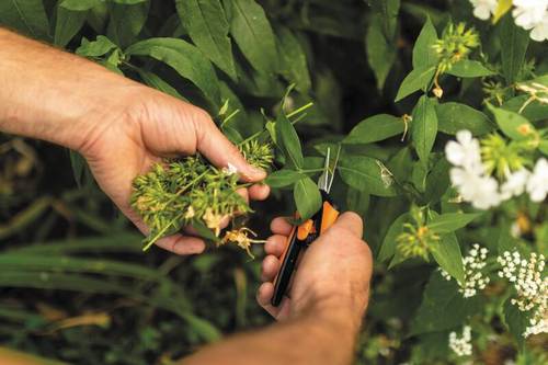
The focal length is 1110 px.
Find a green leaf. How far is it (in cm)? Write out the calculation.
Position in the image: (182, 63)
Edge pixels: (141, 41), (218, 84)
Apparent size = sqrt((218 - 141)^2 + (84 - 41)^2) = 88 px
Actual size ≈ 8.0 cm
Depth = focal length * actual size / apparent size = 1110 * 8.0 / 88 = 100.9 cm
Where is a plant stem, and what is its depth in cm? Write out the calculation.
Position in the image: (287, 115)
Edge pixels: (238, 145), (312, 104)
Apparent size = sqrt((312 - 238)^2 + (145 - 104)^2) = 85 px
Actual size ≈ 7.6 cm
Depth = focal length * actual size / apparent size = 1110 * 7.6 / 85 = 99.2 cm
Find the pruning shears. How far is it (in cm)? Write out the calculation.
Position in the image: (307, 231)
Edge pixels: (272, 304), (338, 152)
Apparent size = sqrt((338 - 272)^2 + (304 - 152)^2) = 166 px
Actual size ≈ 14.9 cm
Depth = focal length * actual size / apparent size = 1110 * 14.9 / 166 = 99.6 cm
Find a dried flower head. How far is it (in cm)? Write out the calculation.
Position in the image: (193, 192)
Edge pixels: (138, 213), (272, 159)
Apparent size = sqrt((272 - 138)^2 + (213 - 159)^2) = 144 px
Actual size ≈ 12.1 cm
Depth = focal length * actual size / apparent size = 1110 * 12.1 / 144 = 93.3 cm
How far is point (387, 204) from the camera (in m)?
1.183
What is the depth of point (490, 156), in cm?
83.9
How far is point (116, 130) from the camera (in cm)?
99.9
